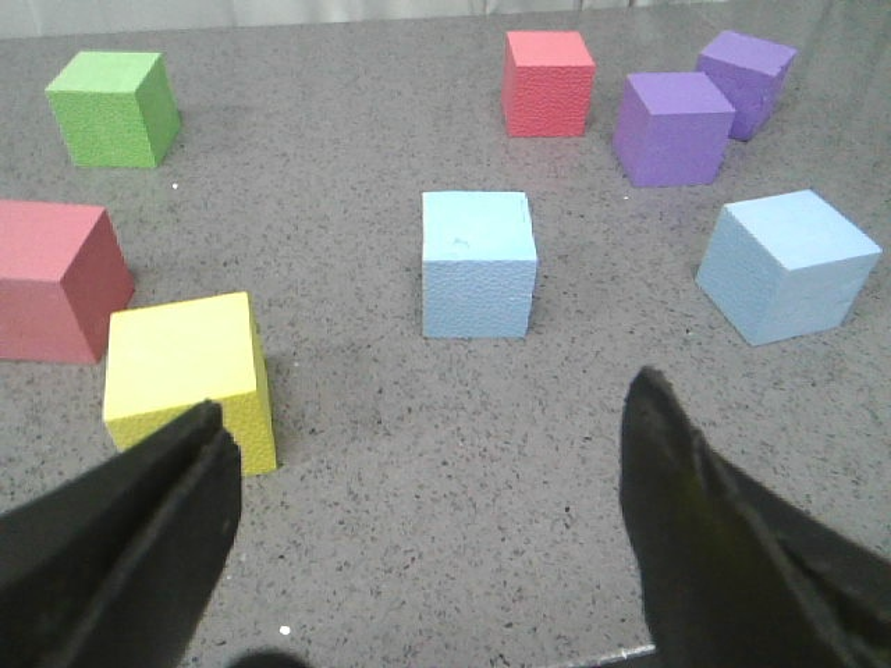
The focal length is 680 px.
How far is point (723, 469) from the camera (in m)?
0.087
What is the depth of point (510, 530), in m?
0.307
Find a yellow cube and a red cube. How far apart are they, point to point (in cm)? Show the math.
Yellow cube: pixel (184, 354), depth ≈ 29.7 cm
Red cube: pixel (549, 66), depth ≈ 51.2 cm
Difference across the image ≈ 27.5 cm
Depth difference = 51.2 − 29.7 = 21.5 cm
Total distance = √(difference across the image² + depth difference²) = √(27.5² + 21.5²) = 34.9 cm
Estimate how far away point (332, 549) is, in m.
0.299
